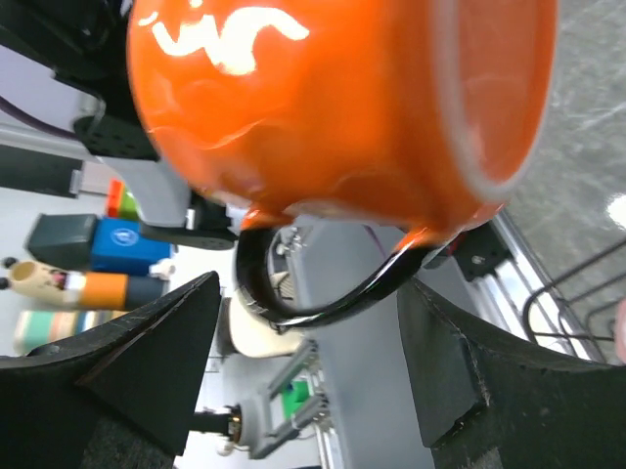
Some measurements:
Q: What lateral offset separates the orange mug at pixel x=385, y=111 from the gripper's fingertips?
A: 1.6 centimeters right
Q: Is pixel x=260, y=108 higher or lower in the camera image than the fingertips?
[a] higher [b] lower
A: a
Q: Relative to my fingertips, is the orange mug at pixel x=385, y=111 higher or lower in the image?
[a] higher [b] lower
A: a
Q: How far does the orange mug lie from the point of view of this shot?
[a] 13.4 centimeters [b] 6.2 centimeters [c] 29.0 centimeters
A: b
